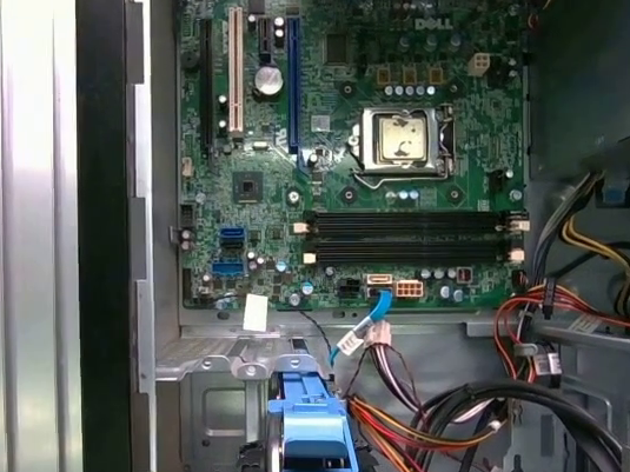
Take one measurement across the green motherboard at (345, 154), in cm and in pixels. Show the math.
Actual size ≈ 24.5 cm
Edges: (180, 154), (524, 154)
Size in the image = 524 - 180 = 344 px
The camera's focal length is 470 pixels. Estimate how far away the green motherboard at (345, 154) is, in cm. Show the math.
Distance = focal length × actual size / size in the image = 470 × 24.5 / 344 = 33.5 cm
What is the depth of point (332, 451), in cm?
12.6
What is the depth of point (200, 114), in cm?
32.8
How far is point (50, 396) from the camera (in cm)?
35.2
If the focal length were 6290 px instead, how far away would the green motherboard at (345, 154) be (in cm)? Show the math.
Distance = focal length × actual size / size in the image = 6290 × 24.5 / 344 = 448.0 cm
